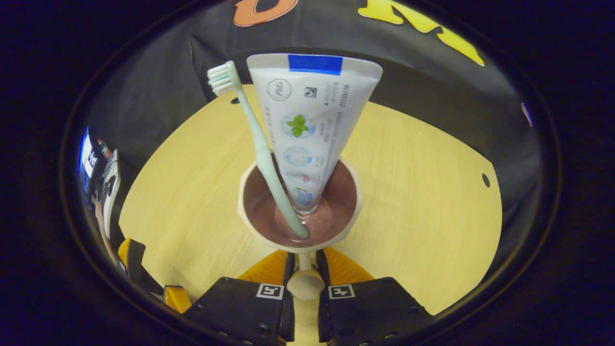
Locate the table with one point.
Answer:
[485,180]

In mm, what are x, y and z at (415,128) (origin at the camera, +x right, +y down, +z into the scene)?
(310, -162, 345)

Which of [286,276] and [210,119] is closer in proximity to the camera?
[286,276]

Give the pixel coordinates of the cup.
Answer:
(346, 191)

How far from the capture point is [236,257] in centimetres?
19.1

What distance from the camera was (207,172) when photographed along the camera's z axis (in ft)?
0.895

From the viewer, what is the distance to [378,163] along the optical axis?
274 millimetres

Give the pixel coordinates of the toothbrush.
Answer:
[261, 149]

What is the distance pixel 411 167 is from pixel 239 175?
351 mm

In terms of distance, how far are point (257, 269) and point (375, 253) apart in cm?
18.3

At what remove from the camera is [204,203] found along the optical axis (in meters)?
0.238

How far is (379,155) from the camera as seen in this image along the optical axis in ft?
0.928

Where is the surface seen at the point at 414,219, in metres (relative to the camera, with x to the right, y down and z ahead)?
(0.188, 0.085, 0.216)

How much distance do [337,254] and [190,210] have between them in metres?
0.280

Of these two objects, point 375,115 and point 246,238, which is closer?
point 246,238

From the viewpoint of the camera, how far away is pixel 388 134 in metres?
0.313

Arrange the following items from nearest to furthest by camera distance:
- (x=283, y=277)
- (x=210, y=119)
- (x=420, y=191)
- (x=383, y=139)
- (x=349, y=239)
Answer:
(x=283, y=277) < (x=349, y=239) < (x=420, y=191) < (x=383, y=139) < (x=210, y=119)

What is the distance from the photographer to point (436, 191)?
0.243 meters

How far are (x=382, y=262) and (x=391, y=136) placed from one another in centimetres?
29.8

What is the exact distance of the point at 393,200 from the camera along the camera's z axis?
238 millimetres
